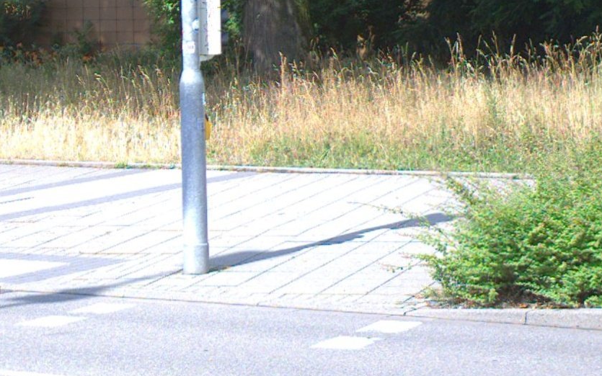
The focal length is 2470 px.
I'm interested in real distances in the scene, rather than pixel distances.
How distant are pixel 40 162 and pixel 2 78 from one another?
9.41 m

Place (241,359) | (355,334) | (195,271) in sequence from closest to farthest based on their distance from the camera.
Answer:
(241,359) → (355,334) → (195,271)

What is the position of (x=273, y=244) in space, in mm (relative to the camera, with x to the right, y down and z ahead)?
(-195, 393, 17421)

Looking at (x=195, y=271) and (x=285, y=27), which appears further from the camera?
(x=285, y=27)

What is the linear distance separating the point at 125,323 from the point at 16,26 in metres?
27.4

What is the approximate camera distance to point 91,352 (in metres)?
12.6

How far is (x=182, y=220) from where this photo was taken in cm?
1888

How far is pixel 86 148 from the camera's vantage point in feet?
80.8

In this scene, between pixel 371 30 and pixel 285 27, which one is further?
pixel 371 30

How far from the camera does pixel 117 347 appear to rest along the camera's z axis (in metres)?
12.8

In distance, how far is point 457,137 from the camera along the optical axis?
22.4 metres

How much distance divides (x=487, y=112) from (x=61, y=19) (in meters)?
18.7

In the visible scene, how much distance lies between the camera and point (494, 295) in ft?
46.2

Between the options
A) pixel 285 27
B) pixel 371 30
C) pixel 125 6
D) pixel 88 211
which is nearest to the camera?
pixel 88 211

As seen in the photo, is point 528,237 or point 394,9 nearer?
point 528,237

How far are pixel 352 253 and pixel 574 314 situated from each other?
11.1 feet

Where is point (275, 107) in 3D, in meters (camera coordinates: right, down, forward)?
(-0.28, -0.87, 26.96)

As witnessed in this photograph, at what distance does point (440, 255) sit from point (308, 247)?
42.5 inches

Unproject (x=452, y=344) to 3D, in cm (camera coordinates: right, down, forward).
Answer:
(78, 80, 1293)

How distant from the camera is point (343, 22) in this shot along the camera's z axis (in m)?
36.5

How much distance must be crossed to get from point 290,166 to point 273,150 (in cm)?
82

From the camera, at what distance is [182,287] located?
1544 cm

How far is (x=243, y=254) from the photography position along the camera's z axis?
55.3 feet
